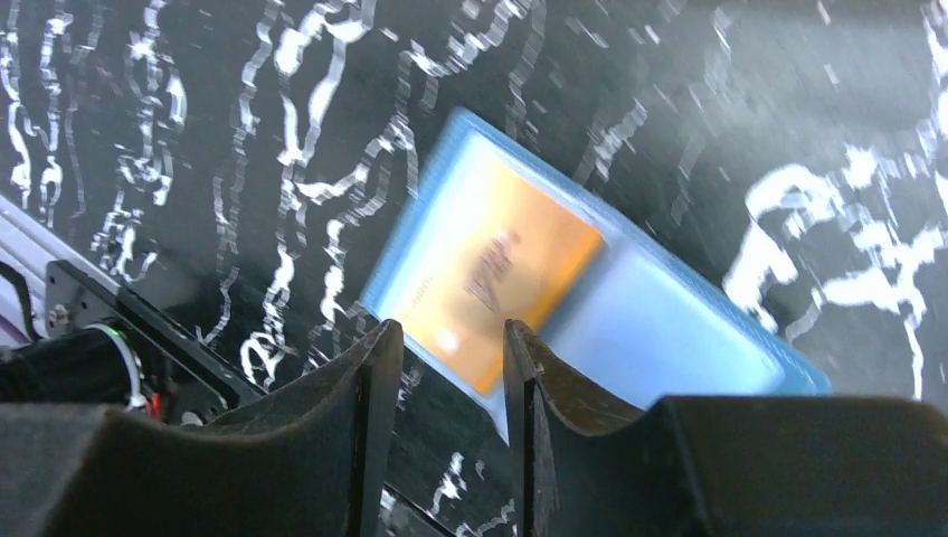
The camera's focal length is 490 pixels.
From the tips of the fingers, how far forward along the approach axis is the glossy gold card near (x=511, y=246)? 4.4 centimeters.
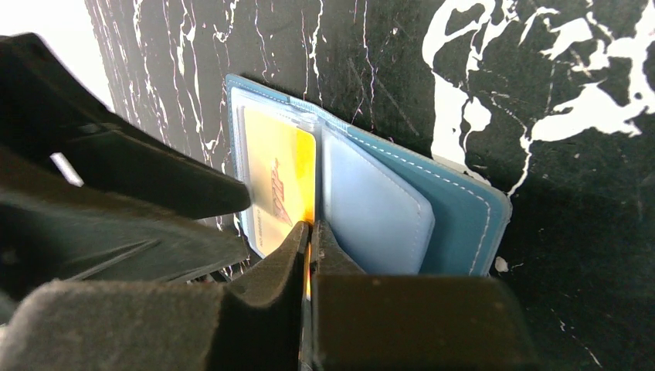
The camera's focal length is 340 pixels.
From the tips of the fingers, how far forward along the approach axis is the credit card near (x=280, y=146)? 2.9 centimeters.
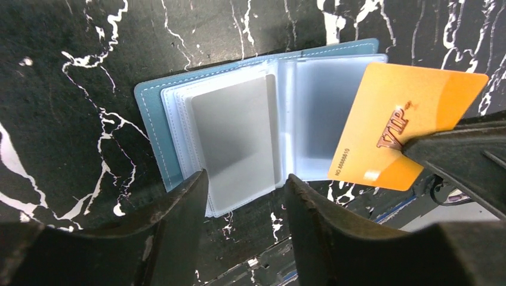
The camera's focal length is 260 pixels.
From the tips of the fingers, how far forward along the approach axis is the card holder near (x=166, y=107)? 2.0 centimeters.
